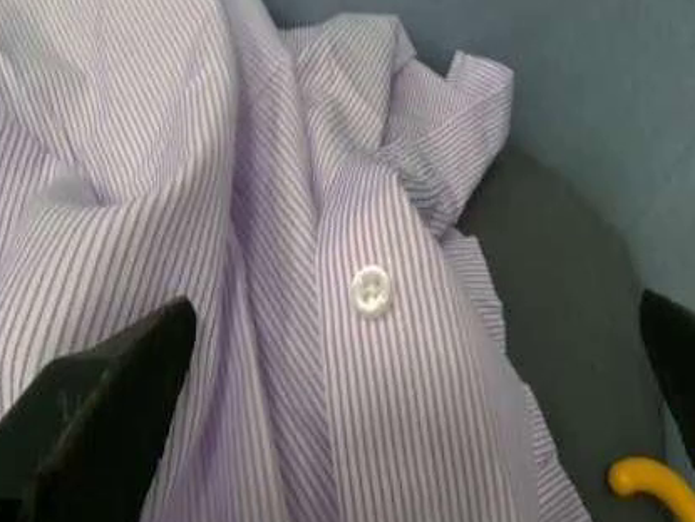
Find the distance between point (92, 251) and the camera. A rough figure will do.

14 centimetres

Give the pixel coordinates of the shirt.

(257, 373)

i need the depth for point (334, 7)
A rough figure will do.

31 centimetres

